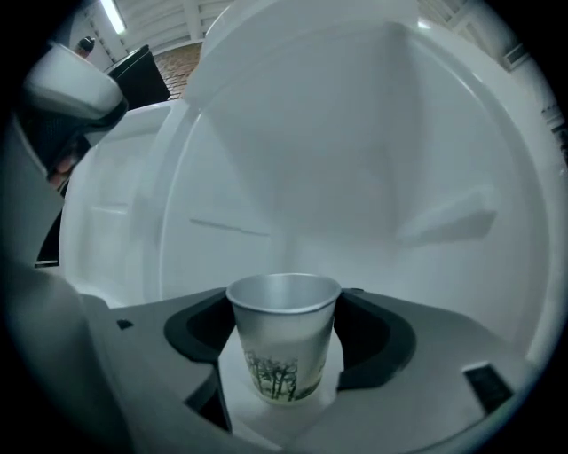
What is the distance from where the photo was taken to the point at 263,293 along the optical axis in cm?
9.6

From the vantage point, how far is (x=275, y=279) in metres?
0.10

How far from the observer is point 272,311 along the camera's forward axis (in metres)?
0.05

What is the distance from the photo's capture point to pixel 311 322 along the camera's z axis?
0.06 meters

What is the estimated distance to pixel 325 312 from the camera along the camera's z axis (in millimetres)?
59

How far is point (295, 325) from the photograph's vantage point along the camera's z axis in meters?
0.05

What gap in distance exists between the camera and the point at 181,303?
0.05 metres

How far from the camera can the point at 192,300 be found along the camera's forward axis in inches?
2.16
